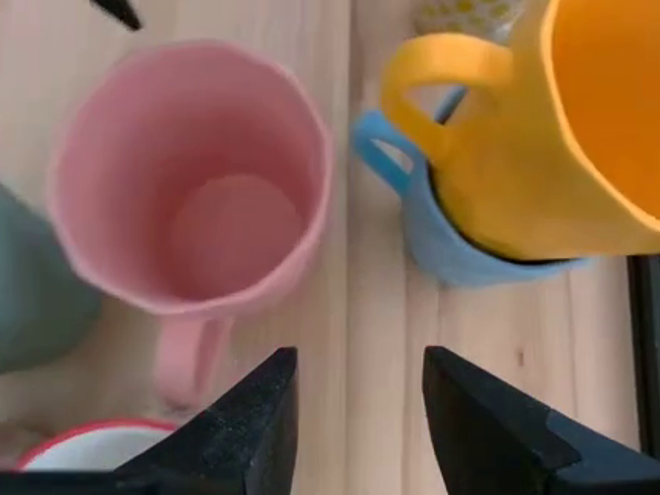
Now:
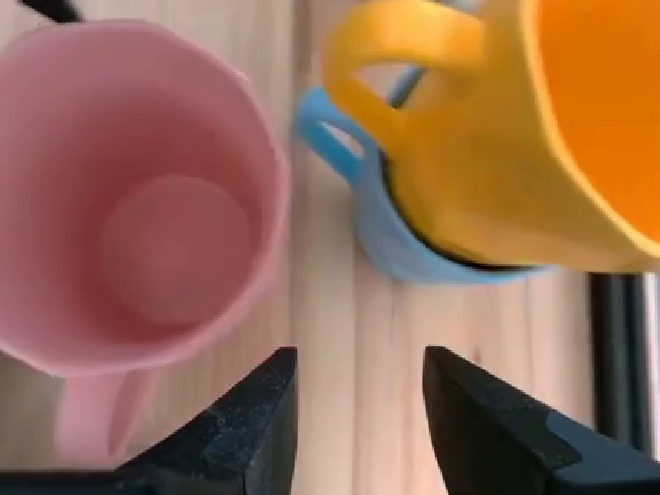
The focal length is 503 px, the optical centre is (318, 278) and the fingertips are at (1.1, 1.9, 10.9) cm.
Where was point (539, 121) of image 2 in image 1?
[557, 126]
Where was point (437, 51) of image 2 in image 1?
[474, 74]
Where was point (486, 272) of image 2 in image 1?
[526, 267]
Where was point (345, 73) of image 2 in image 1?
[398, 96]
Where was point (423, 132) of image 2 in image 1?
[464, 143]
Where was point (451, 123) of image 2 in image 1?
[486, 133]
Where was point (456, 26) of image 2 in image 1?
[489, 55]
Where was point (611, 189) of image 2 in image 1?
[624, 182]
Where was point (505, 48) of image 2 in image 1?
[528, 69]
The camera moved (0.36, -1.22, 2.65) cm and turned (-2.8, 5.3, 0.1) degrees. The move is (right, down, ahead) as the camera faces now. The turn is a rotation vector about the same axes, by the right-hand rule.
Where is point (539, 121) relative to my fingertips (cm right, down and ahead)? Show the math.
Match in image 1: (557, 126)
Lens distortion: small
Without the rotation = (557, 126) rotated by (2.8, -5.3, -0.1) degrees = (505, 105)
Parallax in x = 505 - 539 = -34 px
Pixels from centre = 505 - 318 = 187 px
Depth = (focal length * move right - pixels from centre * move ahead) / parallax = (503 * 0.36 - 187 * 2.65) / (-34) = (181.08 - 495.55) / (-34) = -314.47 / (-34) = 9.2 cm
Right of the camera = (x - centre x) * depth / focal length = (539 - 318) * 9.2 / 503 = 4.0 cm
Down from the camera = (y - centre y) * depth / focal length = (121 - 278) * 9.2 / 503 = -2.9 cm
From the fingertips = (right, down, depth) - fingertips = (4.0, -2.9, 9.2) - (1.1, 1.9, 10.9) = (2.9, -4.8, -1.7) cm
Would the fingertips close on that exact spot? no
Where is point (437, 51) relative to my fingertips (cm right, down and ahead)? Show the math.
Match in image 1: (474, 74)
Lens distortion: small, but the parallax is too slight for a reliable depth
Estimated depth: about 10.7 cm
Right of the camera = (x - centre x) * depth / focal length = (437 - 318) * 10.7 / 503 = 2.5 cm
Down from the camera = (y - centre y) * depth / focal length = (51 - 278) * 10.7 / 503 = -4.8 cm
From the fingertips = (right, down, depth) - fingertips = (2.5, -4.8, 10.7) - (1.1, 1.9, 10.9) = (1.4, -6.7, -0.2) cm
Would the fingertips close on that exact spot? no
